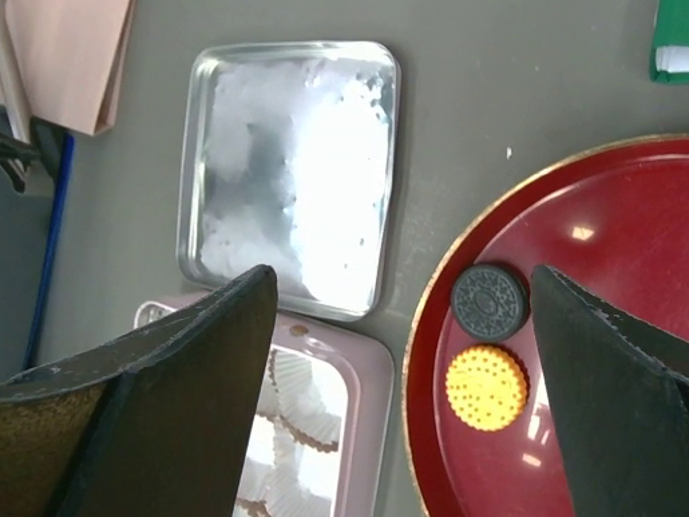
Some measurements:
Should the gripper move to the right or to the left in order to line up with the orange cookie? right
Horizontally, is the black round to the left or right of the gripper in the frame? right
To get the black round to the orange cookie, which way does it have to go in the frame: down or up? down
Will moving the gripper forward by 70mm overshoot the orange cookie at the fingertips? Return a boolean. True
